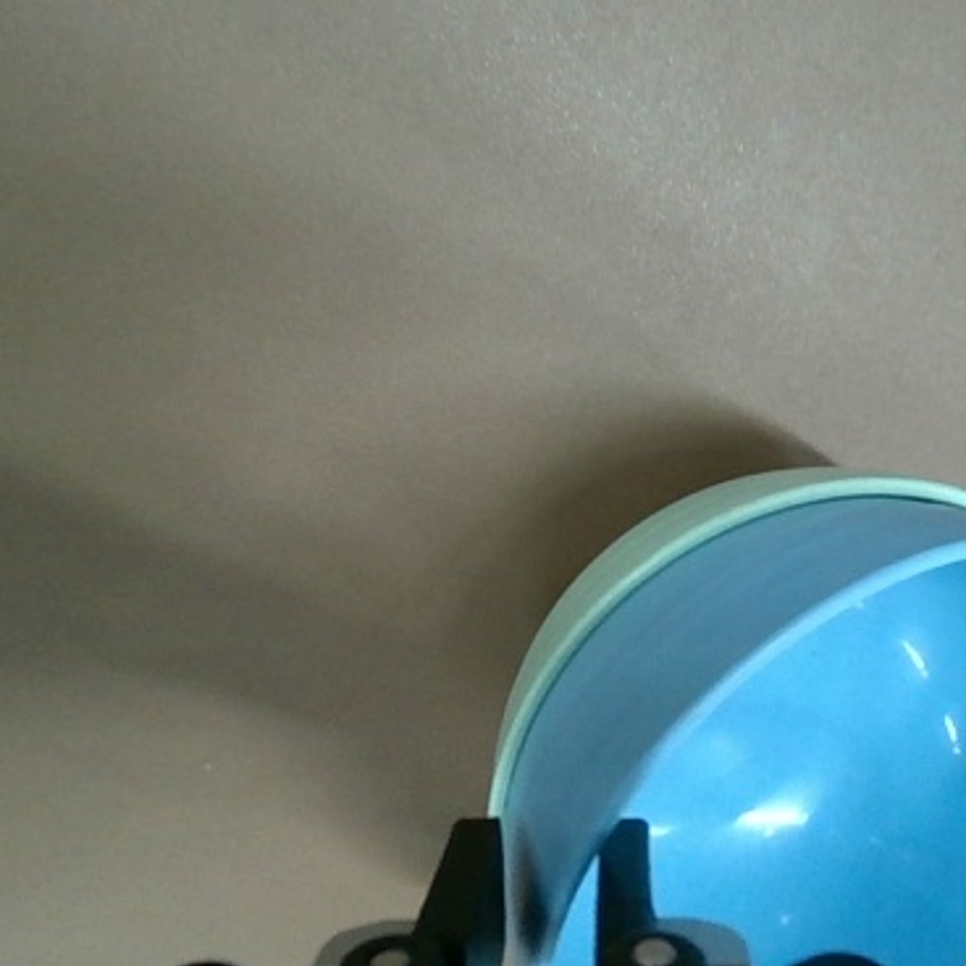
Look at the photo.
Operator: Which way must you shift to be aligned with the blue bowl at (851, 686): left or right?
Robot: Right.
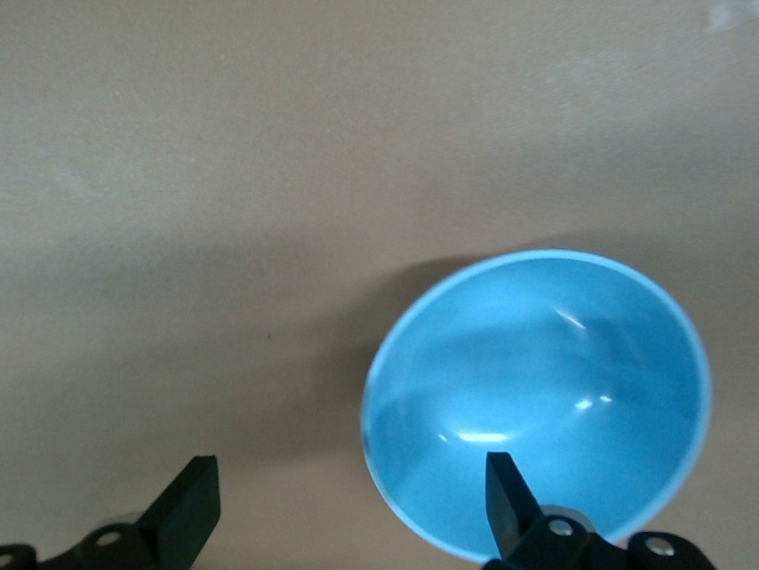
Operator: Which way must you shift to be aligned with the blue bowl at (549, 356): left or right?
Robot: Right.
